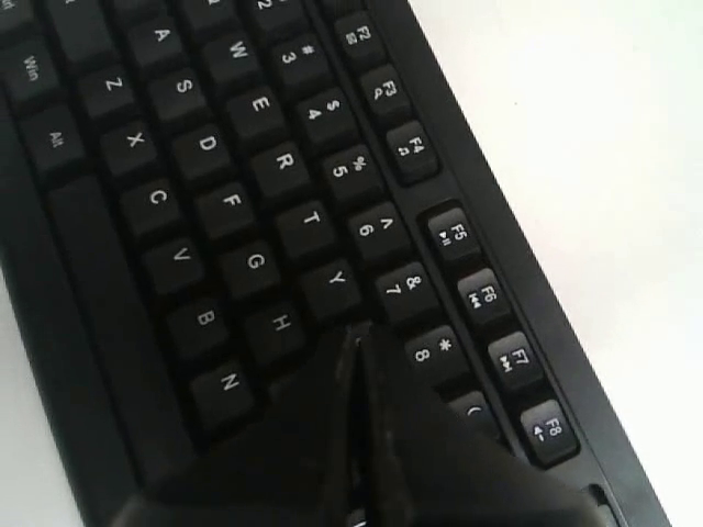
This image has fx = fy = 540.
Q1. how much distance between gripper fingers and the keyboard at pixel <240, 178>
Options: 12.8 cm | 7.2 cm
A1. 7.2 cm

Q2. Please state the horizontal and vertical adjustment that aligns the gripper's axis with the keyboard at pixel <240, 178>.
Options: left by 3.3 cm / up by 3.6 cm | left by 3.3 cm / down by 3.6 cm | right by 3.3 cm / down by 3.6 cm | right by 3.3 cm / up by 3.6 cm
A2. left by 3.3 cm / up by 3.6 cm

